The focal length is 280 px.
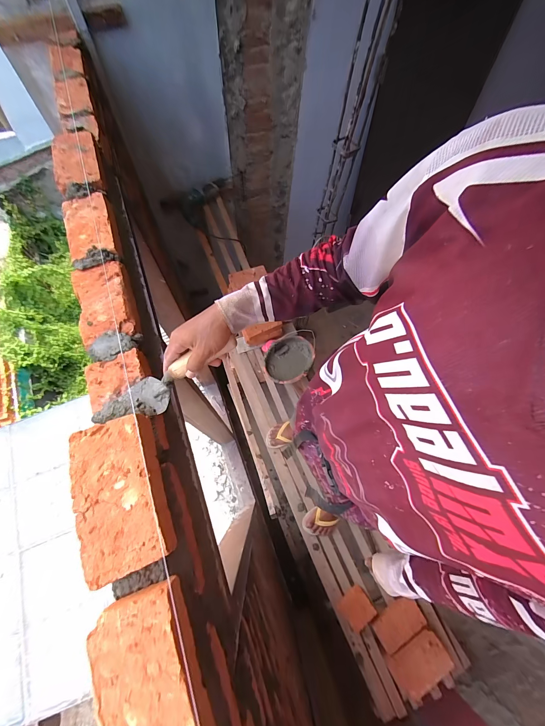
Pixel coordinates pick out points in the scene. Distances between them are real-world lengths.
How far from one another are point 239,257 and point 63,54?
3.337ft

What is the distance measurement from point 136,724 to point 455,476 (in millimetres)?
416

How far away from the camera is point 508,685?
1259 mm

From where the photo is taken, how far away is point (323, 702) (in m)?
1.400

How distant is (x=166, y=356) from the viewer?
1.488 ft

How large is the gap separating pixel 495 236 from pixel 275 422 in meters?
1.418

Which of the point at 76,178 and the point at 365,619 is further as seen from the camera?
the point at 365,619

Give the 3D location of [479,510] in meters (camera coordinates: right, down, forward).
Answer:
(0.137, 0.098, 0.187)

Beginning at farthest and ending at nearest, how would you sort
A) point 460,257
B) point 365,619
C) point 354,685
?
point 354,685 → point 365,619 → point 460,257

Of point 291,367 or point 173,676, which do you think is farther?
point 291,367

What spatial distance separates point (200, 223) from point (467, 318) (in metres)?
1.995

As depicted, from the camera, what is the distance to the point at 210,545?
500 mm

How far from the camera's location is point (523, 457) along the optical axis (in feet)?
0.525

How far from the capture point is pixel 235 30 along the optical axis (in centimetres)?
147.0

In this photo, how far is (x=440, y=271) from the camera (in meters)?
0.200

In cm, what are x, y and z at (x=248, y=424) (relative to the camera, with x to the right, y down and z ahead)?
(-15.4, 38.8, 179.1)

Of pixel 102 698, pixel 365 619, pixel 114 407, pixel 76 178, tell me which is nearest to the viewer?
pixel 102 698

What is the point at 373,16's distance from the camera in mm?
1061

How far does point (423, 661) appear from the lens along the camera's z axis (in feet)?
3.595

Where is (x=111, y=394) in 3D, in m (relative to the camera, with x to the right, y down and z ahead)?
(-0.295, 0.058, 0.515)

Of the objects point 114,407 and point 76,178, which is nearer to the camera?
point 114,407

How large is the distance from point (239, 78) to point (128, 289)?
1772 millimetres

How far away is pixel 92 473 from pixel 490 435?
17.57 inches
